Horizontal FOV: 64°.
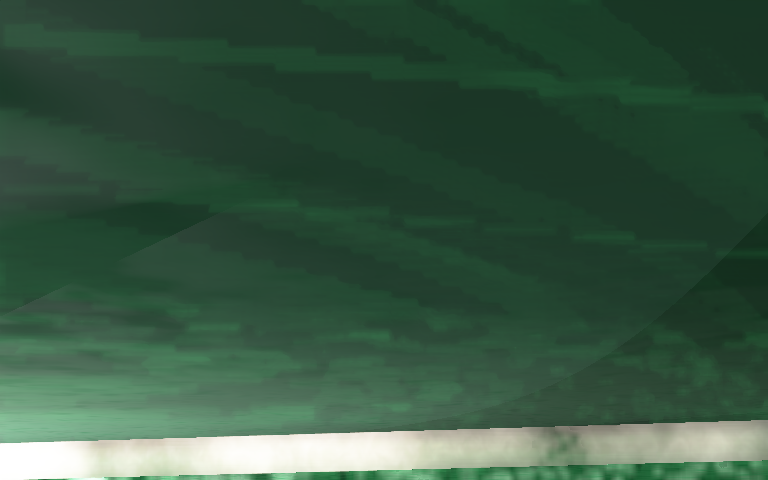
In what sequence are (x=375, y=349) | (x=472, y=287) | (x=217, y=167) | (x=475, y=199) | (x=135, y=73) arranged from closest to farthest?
(x=135, y=73)
(x=217, y=167)
(x=475, y=199)
(x=472, y=287)
(x=375, y=349)

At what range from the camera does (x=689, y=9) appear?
0.106m

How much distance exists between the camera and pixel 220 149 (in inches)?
5.85

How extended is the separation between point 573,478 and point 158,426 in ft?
2.675

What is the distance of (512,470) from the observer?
1244 mm

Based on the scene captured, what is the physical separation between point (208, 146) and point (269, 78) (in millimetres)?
33

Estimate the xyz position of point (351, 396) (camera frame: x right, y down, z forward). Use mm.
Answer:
(-39, 188, 735)

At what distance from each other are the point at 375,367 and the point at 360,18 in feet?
1.402

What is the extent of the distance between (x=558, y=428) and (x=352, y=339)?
1439 millimetres

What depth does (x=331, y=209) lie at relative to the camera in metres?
0.186

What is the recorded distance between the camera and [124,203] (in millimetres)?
178

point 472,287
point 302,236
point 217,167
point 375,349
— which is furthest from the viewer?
point 375,349

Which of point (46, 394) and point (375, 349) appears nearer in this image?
point (375, 349)

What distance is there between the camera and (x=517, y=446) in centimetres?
165.7

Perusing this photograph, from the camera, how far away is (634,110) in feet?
0.448

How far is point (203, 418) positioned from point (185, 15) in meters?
1.016

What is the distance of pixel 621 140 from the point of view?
150mm

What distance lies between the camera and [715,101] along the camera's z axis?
0.134 m

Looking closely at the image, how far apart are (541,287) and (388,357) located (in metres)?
0.204

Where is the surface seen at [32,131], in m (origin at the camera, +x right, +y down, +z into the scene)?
(-0.079, -0.025, 0.139)

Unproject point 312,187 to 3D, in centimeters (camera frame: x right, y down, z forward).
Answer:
(-2.0, -1.5, 17.1)

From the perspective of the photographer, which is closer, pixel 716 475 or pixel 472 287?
pixel 472 287
